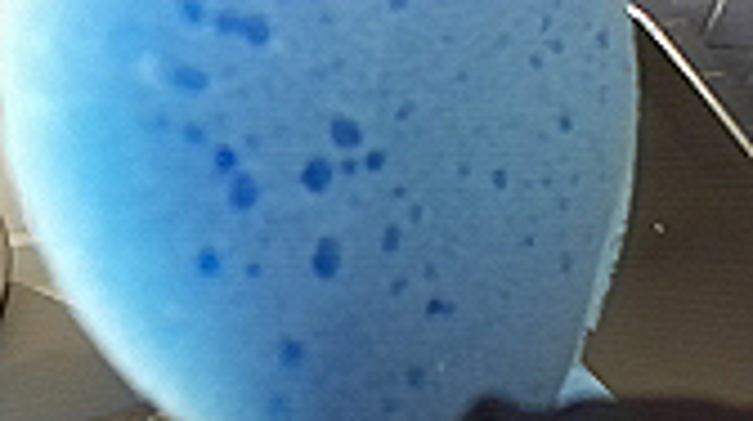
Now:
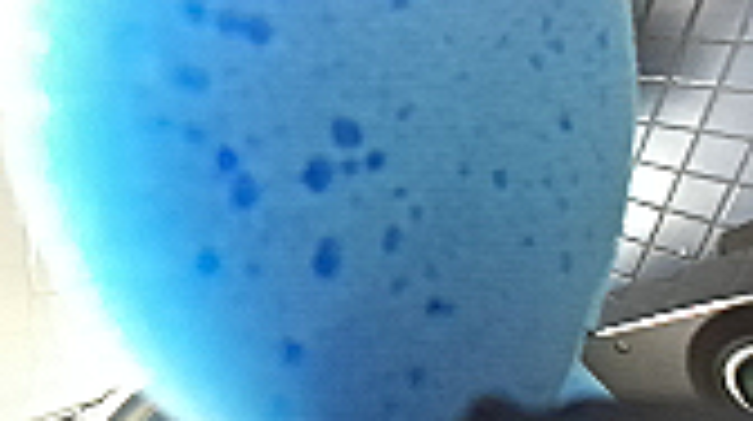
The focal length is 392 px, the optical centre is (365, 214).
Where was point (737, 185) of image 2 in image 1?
out of view
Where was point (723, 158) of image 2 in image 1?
out of view
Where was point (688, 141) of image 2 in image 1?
out of view
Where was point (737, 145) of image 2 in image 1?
out of view
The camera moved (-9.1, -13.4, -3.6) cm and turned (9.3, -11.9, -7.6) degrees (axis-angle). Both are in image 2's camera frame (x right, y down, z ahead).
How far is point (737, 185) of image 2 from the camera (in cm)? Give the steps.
In image 1: out of view, so can't triangulate
Depth ≈ 45.0 cm
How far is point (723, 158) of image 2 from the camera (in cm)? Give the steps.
In image 1: out of view, so can't triangulate
Depth ≈ 45.6 cm
